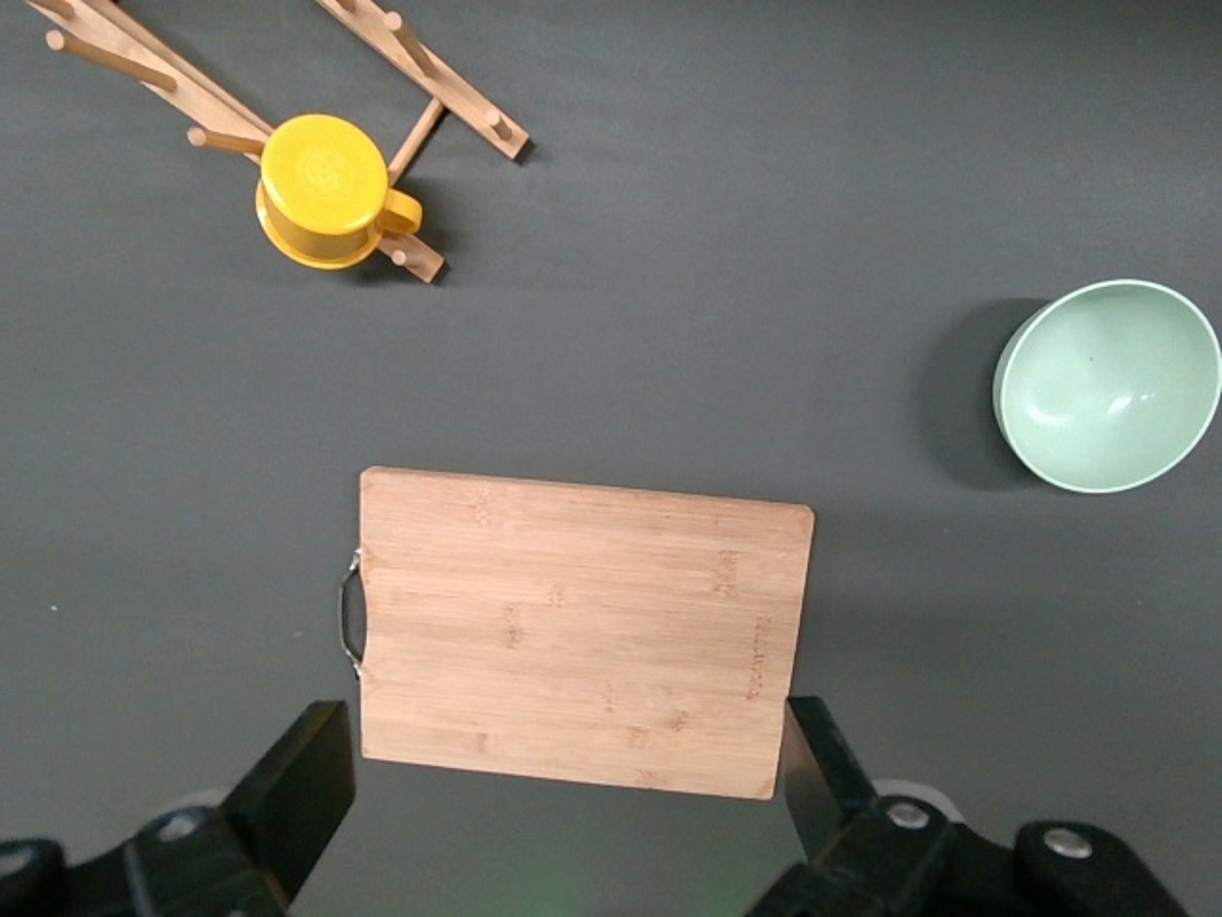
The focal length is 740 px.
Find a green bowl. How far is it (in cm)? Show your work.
Position in the image: (1110, 377)
Endpoints: (1065, 296), (1155, 475)
Apparent size = √((1155 − 1065)² + (475 − 296)²) = 200 px
Physical size ≈ 12.8 cm
Depth = focal length × physical size / apparent size = 740 × 12.8 / 200 = 47.4 cm
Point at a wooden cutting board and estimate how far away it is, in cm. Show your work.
Position in the image: (566, 631)
Endpoints: (368, 613), (794, 653)
Apparent size = √((794 − 368)² + (653 − 613)²) = 428 px
Physical size ≈ 32.2 cm
Depth = focal length × physical size / apparent size = 740 × 32.2 / 428 = 55.7 cm
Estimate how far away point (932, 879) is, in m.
0.09
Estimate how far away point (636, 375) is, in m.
0.53
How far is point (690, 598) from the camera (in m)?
0.54
